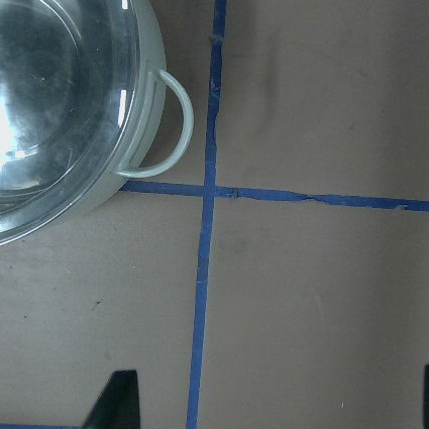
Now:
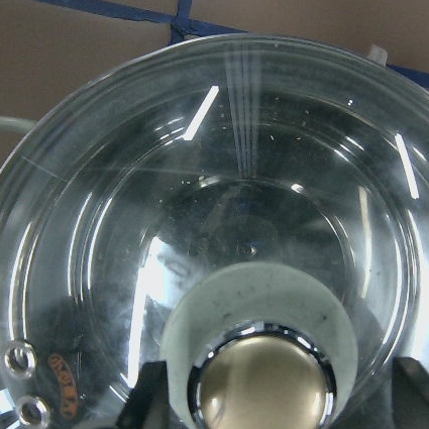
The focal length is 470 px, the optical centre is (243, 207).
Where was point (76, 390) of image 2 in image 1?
out of view
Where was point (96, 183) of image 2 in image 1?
out of view
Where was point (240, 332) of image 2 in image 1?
out of view
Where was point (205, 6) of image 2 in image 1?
out of view
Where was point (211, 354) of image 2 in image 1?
out of view
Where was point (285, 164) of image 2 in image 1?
out of view
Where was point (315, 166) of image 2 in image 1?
out of view
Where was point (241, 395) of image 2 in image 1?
out of view
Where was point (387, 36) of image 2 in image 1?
out of view
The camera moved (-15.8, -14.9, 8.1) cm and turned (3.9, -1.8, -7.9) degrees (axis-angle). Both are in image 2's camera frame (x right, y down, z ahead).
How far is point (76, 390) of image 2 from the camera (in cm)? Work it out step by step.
Same point in image 1: out of view, so can't triangulate
Depth ≈ 20.1 cm
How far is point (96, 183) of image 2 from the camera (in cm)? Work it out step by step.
Same point in image 1: out of view, so can't triangulate
Depth ≈ 20.2 cm
